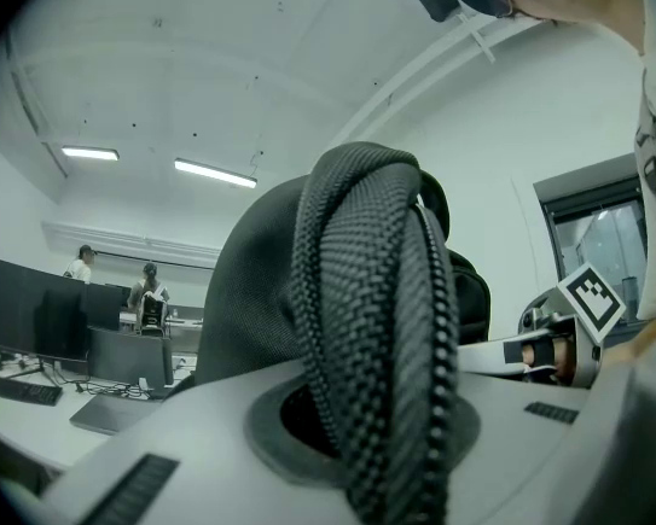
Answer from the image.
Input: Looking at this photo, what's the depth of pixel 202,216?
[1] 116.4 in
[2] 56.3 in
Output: 1
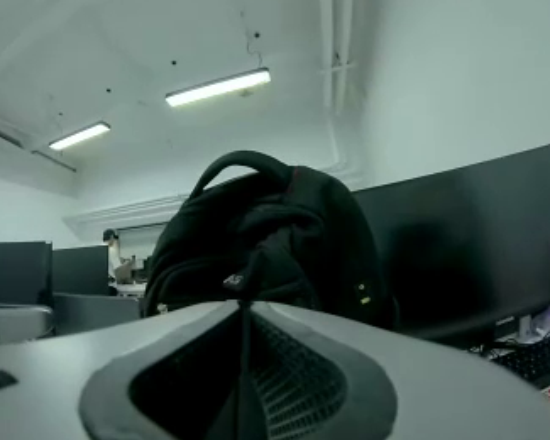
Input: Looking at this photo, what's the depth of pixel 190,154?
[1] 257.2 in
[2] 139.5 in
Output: 2
